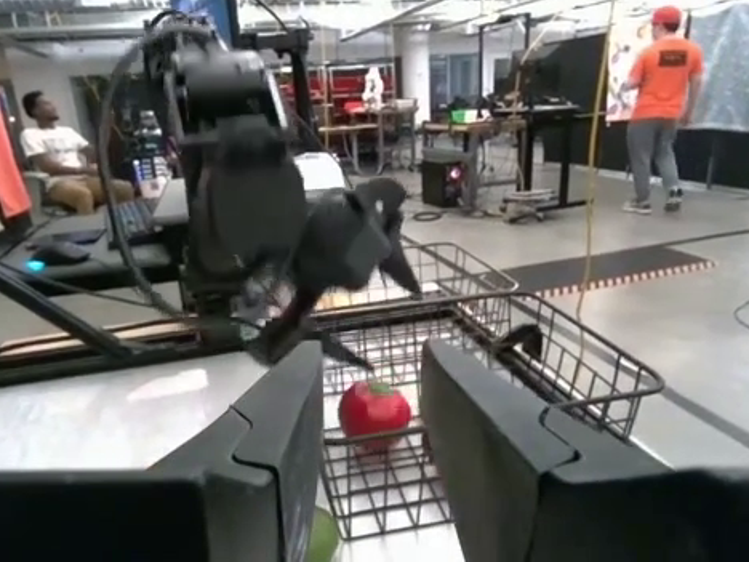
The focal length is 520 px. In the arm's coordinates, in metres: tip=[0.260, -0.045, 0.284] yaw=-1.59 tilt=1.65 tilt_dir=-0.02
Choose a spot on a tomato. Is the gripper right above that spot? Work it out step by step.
Tomato: pixel (375, 412)
Spot straight below the gripper: below the picture
Gap right in the picture ≈ 0.022 m
Gap up in the picture ≈ 0.347 m
Picture right, in the arm's axes = (cos(yaw), sin(yaw)) = (cos(-1.59), sin(-1.59)) = (-0.019, -1.000)
Picture up, in the arm's axes = (-sin(yaw), cos(yaw)) = (1.000, -0.019)
Move = gap right × picture right + gap up × picture up = 0.022 × (-0.019, -1.000) + 0.347 × (1.000, -0.019) = (0.347, -0.029) m
New position = tip + move = (0.260, -0.045) + (0.347, -0.029) = (0.607, -0.074) m
Distance to move = √(0.347² + (-0.029)²) = 0.348 m
Lined up (within 0.02 m)? 0.348 ≥ 0.02, so no
